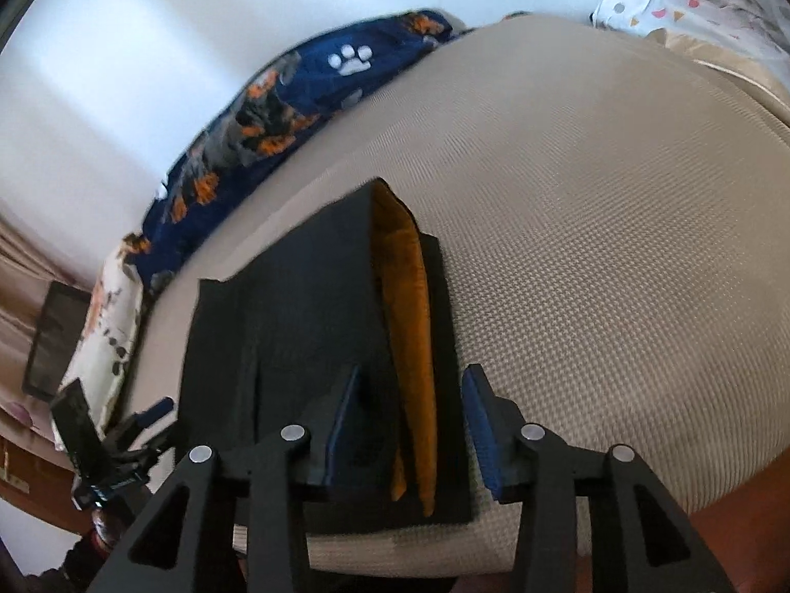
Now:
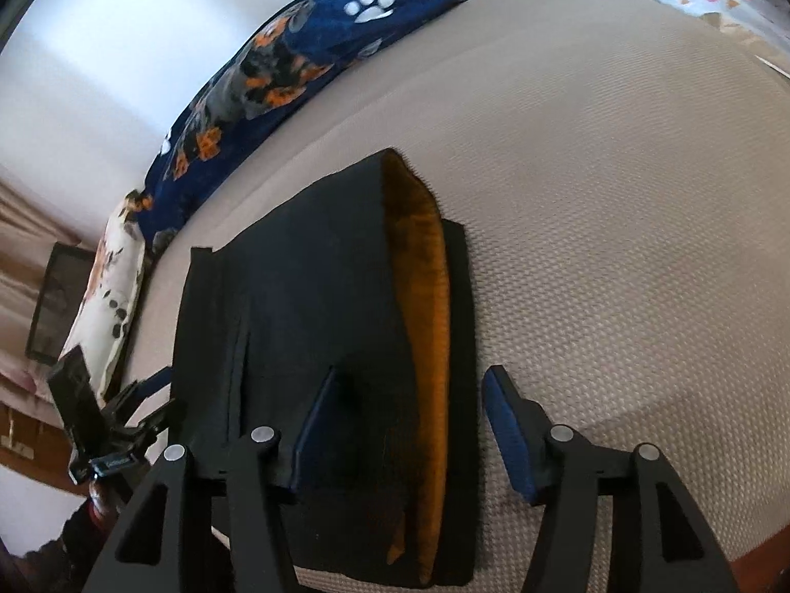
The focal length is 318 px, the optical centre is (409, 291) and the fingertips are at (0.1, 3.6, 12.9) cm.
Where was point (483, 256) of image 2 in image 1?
[456, 264]
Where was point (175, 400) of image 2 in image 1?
[179, 421]
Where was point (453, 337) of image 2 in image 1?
[434, 334]
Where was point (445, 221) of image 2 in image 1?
[423, 234]
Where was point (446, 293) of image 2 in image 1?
[426, 295]
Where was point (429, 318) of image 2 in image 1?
[413, 316]
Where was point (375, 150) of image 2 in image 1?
[363, 181]
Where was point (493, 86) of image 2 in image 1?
[460, 125]
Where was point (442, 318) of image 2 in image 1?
[424, 317]
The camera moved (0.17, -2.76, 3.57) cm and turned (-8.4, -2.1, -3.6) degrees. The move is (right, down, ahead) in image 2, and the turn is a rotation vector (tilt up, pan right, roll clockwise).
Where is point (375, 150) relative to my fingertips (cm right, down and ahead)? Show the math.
In image 1: (363, 181)
Lens distortion: too large to triangulate
Depth by eye: about 23.3 cm
Right of the camera: about -2.7 cm
Down from the camera: about -11.1 cm
Offset = (right, down, depth) - fingertips = (-2.7, -11.1, 23.3) - (0.1, 3.6, 12.9) = (-2.8, -14.7, 10.4) cm
Between the fingers? no
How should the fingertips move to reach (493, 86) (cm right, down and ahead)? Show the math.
In image 1: (460, 125)
Lens distortion: too large to triangulate
Depth by eye: about 19.5 cm
Right of the camera: about 6.3 cm
Down from the camera: about -15.3 cm
Offset = (right, down, depth) - fingertips = (6.3, -15.3, 19.5) - (0.1, 3.6, 12.9) = (6.2, -18.9, 6.6) cm
Between the fingers? no
